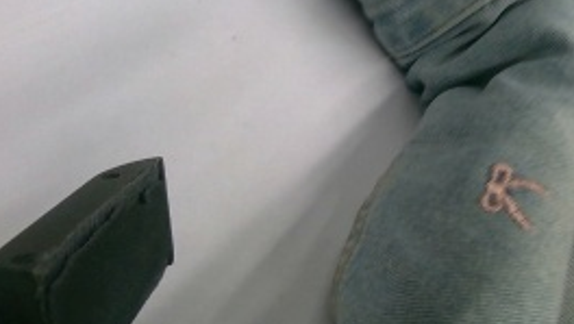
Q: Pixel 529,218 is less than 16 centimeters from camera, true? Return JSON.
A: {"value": true}
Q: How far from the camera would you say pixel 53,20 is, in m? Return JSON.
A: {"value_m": 0.182}
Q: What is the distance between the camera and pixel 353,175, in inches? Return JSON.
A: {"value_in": 7.5}
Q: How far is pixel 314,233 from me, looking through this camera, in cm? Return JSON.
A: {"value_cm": 17.8}
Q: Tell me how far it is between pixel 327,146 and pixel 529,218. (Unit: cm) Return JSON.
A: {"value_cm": 8.9}
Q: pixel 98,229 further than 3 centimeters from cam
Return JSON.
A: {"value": true}
